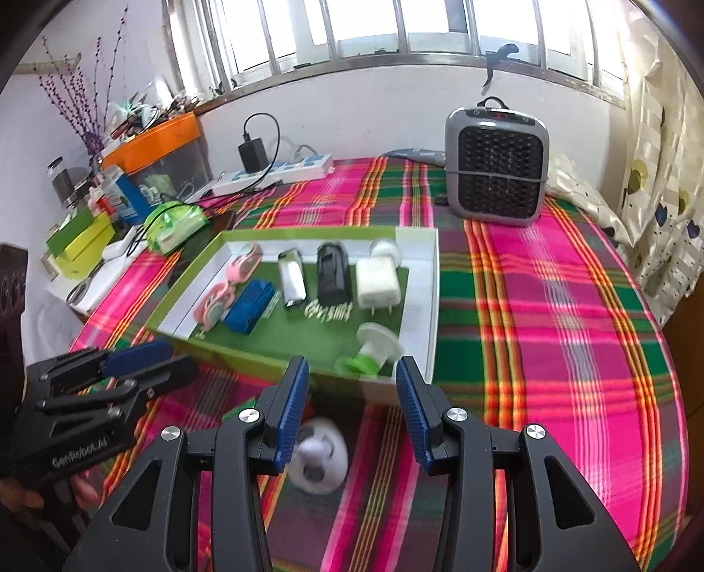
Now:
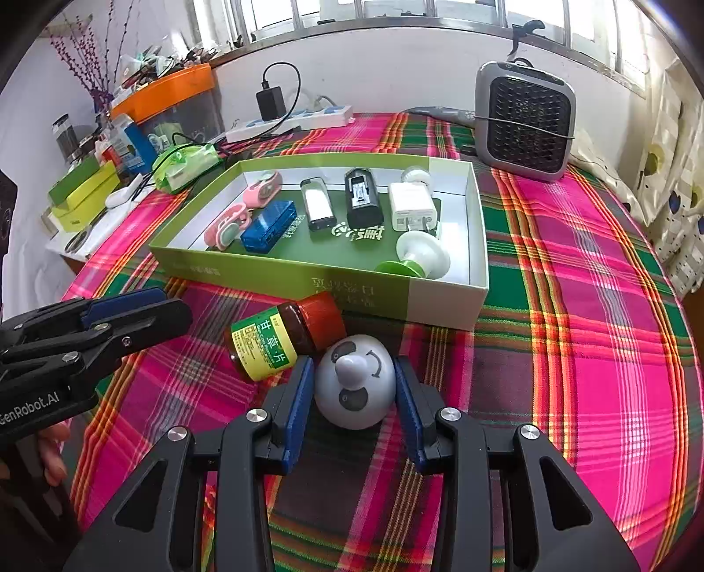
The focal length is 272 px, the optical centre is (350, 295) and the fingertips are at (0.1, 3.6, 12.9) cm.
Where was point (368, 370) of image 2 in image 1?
[323, 453]
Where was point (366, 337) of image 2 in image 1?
[326, 420]
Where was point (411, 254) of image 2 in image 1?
[366, 347]
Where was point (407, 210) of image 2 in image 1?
[371, 292]
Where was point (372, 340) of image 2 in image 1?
[330, 424]
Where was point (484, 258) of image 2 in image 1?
[431, 351]
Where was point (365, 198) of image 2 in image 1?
[333, 279]
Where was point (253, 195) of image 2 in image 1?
[234, 272]
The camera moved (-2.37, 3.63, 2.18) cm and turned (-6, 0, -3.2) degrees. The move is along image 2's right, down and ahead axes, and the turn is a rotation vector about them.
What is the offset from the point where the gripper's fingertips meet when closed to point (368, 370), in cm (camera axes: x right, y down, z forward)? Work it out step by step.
Match in image 1: (323, 453)
Lens distortion: too large to triangulate
Estimated depth ≈ 10.6 cm
Right of the camera = (x − centre x) × depth ÷ focal length = (368 − 350) × 10.6 ÷ 272 = 0.7 cm
Down from the camera = (y − centre y) × depth ÷ focal length = (370 − 295) × 10.6 ÷ 272 = 2.9 cm
Offset = (right, down, depth) − fingertips = (0.7, 2.9, 10.6) − (0.1, 3.6, 12.9) = (0.6, -0.7, -2.3) cm
If I closed now, would that point be between the fingertips? maybe
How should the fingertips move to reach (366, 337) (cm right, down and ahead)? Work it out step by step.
Match in image 1: (326, 420)
Lens distortion: too large to triangulate
Estimated depth ≈ 12.2 cm
Right of the camera = (x − centre x) × depth ÷ focal length = (366 − 350) × 12.2 ÷ 272 = 0.7 cm
Down from the camera = (y − centre y) × depth ÷ focal length = (337 − 295) × 12.2 ÷ 272 = 1.9 cm
Offset = (right, down, depth) − fingertips = (0.7, 1.9, 12.2) − (0.1, 3.6, 12.9) = (0.6, -1.7, -0.7) cm
If I closed now, would that point be between the fingertips? no
